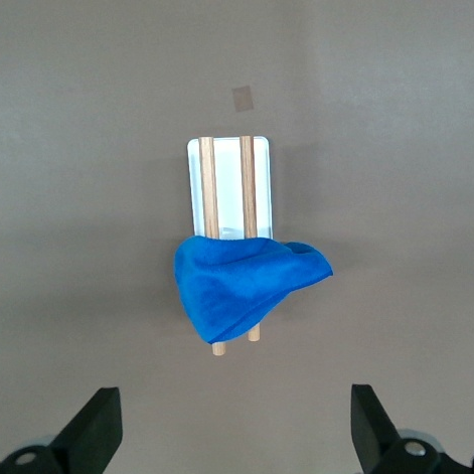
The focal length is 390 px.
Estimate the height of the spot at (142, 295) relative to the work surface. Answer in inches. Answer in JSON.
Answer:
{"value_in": 0.0}
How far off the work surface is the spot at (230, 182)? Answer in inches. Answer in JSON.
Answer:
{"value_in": 2.1}
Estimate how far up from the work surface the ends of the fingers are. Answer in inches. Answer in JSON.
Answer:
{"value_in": 15.1}
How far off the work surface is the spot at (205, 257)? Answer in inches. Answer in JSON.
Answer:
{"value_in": 5.3}
